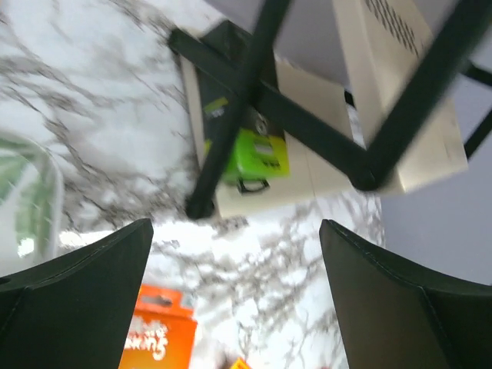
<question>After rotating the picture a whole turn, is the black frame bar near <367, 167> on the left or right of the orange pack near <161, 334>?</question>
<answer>right</answer>
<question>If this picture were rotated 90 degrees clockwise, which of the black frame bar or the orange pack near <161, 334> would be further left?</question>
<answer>the orange pack</answer>
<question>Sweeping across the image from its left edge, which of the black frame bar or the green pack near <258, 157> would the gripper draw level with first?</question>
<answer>the green pack</answer>
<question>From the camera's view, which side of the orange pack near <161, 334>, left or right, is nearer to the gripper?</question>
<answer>right</answer>
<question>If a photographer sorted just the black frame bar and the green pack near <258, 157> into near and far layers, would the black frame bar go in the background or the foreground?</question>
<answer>the foreground</answer>
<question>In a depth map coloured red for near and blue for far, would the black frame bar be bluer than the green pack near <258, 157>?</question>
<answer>no</answer>
